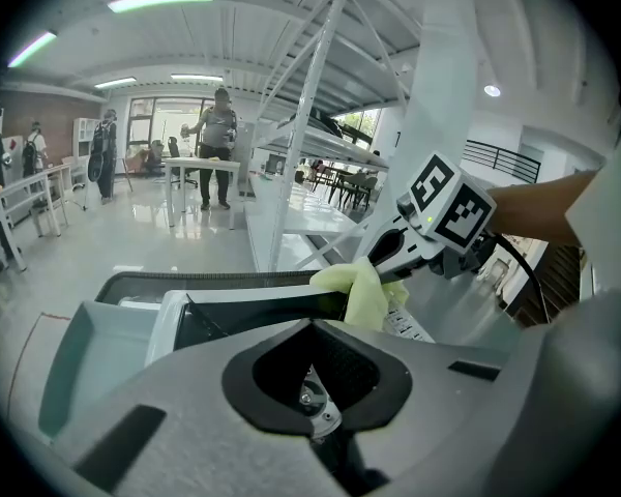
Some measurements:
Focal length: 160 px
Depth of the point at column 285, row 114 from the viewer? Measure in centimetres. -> 141.1 cm.
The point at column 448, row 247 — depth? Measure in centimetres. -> 13.2 cm.
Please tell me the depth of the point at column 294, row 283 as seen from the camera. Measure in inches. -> 14.0 in.
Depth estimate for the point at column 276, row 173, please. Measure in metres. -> 2.204 m.
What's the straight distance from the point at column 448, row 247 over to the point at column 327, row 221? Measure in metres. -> 0.827 m.
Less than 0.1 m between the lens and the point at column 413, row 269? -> No.
